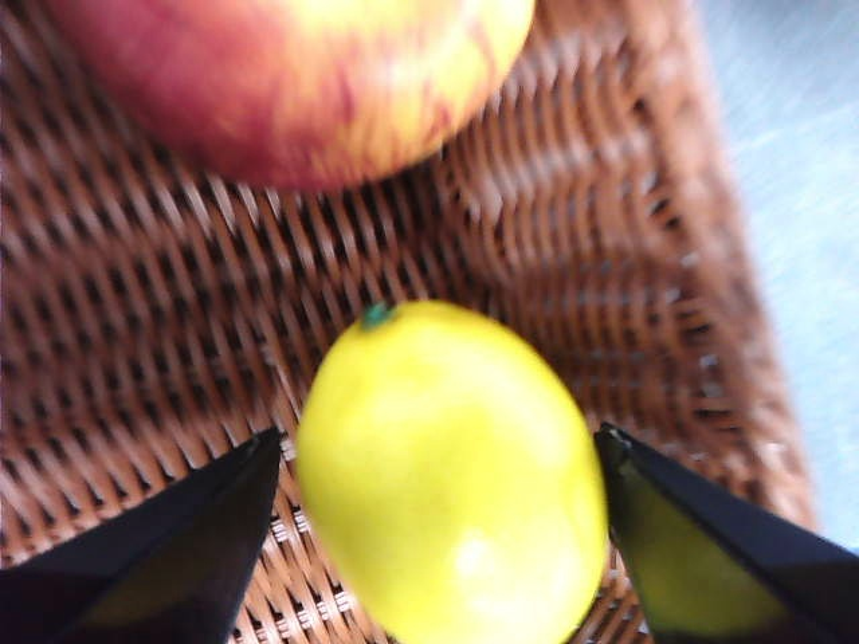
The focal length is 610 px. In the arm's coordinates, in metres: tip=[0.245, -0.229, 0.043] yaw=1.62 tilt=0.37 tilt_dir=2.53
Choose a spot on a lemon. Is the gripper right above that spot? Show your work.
Lemon: at (450, 475)
Where the gripper would land: (439, 446)
Gap right in the image ~ -0.005 m
Gap up in the image ~ 0.003 m
Image right, in the arm's axes = (cos(yaw), sin(yaw)) = (cos(1.62), sin(1.62)) = (-0.049, 0.999)
Image up, in the arm's axes = (-sin(yaw), cos(yaw)) = (-0.999, -0.049)
Move = gap right * image right + gap up * image up = -0.005 * (-0.049, 0.999) + 0.003 * (-0.999, -0.049) = (-0.003, -0.005) m
Goal = tip + move = (0.245, -0.229) + (-0.003, -0.005) = (0.242, -0.234) m
Length of the move = sqrt((-0.003)**2 + (-0.005)**2) = 0.006 m
Lined up (within 0.02 m)? 0.006 < 0.02, so yes
